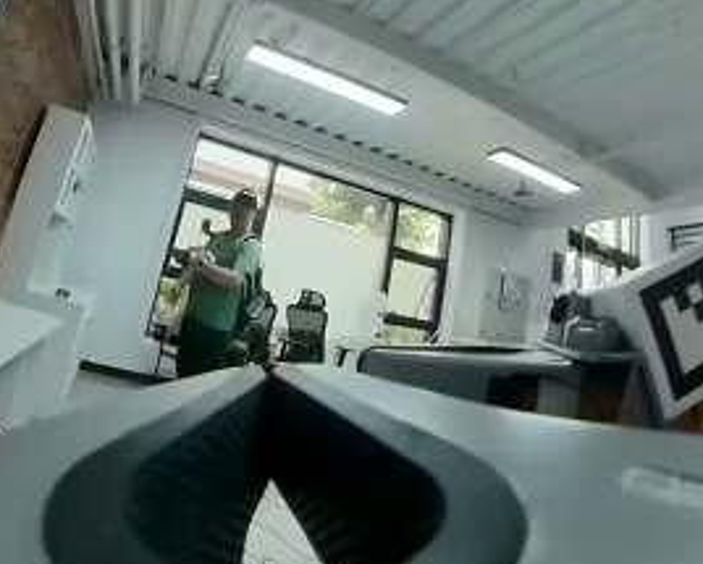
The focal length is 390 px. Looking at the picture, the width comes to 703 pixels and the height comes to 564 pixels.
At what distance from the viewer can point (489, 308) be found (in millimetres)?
4829

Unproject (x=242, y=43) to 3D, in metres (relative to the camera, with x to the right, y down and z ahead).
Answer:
(-0.792, -1.831, 2.577)

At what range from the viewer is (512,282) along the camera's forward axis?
5.040 metres

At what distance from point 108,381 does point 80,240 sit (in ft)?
4.238

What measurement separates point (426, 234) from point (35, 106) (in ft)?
15.007

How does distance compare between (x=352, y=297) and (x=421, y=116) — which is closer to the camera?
(x=421, y=116)

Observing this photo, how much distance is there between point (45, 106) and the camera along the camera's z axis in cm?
186.9

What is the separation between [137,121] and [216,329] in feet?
7.516

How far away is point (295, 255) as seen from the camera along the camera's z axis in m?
4.334

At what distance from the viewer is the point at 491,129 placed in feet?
11.488

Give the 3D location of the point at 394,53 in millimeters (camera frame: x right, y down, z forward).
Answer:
(332, -1424, 2265)

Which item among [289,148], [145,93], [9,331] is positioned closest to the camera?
[9,331]

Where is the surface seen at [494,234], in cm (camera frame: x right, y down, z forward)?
(193.0, -57.9, 536.7)

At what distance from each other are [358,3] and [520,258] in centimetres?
445.8

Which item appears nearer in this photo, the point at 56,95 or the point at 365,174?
the point at 56,95

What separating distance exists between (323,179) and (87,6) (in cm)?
315.7

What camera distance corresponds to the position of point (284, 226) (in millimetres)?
4266

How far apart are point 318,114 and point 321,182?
0.956 m

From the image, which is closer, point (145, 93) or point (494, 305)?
point (145, 93)

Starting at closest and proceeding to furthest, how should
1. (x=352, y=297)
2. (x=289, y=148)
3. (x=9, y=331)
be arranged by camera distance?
(x=9, y=331)
(x=289, y=148)
(x=352, y=297)

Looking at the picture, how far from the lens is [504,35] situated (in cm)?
224.3

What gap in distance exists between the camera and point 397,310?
16.670ft

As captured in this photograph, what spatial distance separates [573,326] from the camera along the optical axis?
0.207 metres
